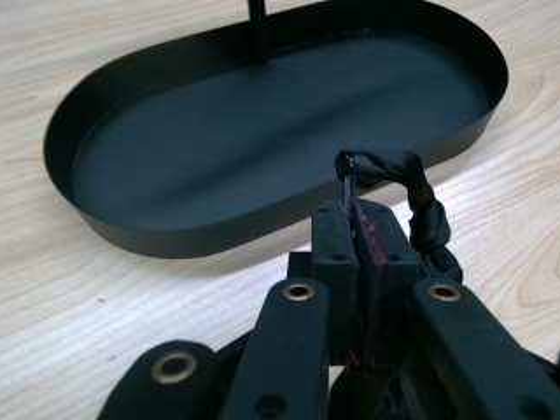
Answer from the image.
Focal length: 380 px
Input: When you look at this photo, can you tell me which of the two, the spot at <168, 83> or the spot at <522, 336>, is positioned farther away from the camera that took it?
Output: the spot at <168, 83>
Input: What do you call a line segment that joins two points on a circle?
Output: A line segment joining two points on a circle is called a chord.
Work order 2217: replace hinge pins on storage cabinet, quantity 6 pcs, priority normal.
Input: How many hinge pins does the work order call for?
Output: 6 pcs
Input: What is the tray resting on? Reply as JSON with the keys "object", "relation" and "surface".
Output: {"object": "tray", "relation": "on", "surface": "light wood-grain surface"}
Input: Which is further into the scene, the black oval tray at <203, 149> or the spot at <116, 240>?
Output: the black oval tray at <203, 149>
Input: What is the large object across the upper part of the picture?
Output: It is a black tray with rounded ends and a raised rim.
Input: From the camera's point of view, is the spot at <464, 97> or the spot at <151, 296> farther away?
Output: the spot at <464, 97>
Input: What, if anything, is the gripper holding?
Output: The gripper is holding a twisted strip of black, fabric-like material between its jaws.
